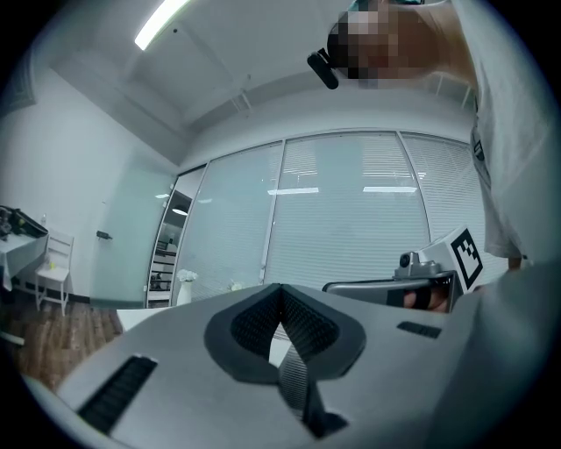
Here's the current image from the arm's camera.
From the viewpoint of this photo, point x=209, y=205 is 129 centimetres away.
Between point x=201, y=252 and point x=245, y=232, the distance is 53 centimetres.
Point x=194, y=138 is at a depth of 214 centimetres.
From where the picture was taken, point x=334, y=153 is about 97 centimetres away.
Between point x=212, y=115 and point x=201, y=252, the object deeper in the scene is point x=212, y=115.
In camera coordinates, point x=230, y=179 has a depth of 130 centimetres.
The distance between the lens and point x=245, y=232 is 102 centimetres.
